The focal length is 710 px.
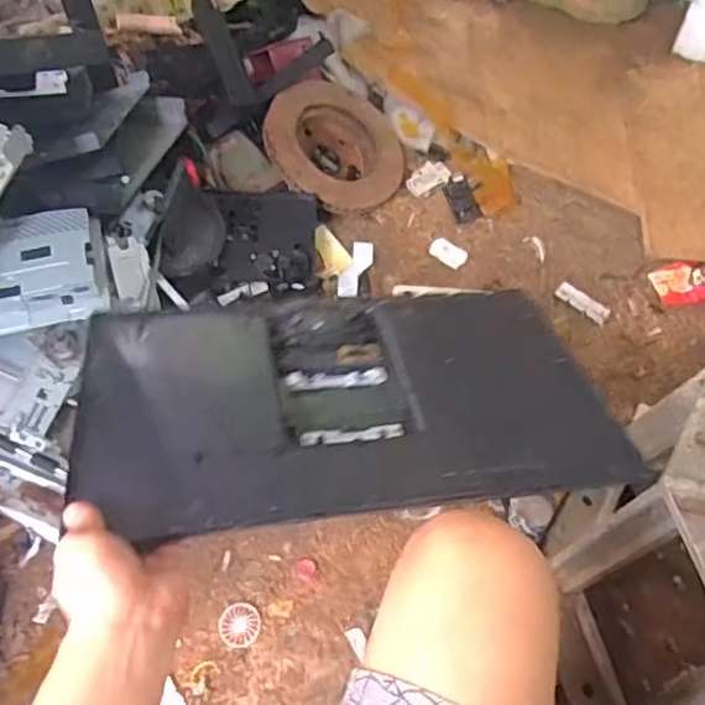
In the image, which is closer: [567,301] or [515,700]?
[515,700]

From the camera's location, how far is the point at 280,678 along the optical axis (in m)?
0.86

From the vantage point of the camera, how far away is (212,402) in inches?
23.42

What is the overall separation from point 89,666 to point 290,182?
88.0cm

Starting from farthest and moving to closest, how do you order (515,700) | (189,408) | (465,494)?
1. (189,408)
2. (465,494)
3. (515,700)

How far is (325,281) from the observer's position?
43.85 inches

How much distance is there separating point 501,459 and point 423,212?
2.506ft

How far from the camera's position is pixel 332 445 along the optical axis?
0.55m

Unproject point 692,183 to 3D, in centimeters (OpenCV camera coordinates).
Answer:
(58.4, -29.0, 122.7)

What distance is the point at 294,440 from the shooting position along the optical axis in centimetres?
57.5

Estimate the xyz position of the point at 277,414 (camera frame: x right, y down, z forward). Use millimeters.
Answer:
(-62, 52, 589)

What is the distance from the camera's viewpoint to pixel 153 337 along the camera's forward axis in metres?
0.65

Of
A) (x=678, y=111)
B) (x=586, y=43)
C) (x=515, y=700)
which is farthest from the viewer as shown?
(x=586, y=43)

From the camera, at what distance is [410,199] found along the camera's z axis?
124.8 centimetres

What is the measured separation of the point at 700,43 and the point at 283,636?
4.213 feet

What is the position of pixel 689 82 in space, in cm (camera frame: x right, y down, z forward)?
(63.8, -51.1, 135.0)

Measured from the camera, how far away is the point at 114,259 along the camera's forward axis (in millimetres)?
957

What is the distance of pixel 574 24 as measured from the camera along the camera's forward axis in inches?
59.77

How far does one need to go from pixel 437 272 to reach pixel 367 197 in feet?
0.58

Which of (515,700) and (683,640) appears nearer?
(515,700)

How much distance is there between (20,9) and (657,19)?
128.0cm

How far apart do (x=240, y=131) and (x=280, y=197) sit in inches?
7.01

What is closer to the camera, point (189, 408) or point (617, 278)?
point (189, 408)
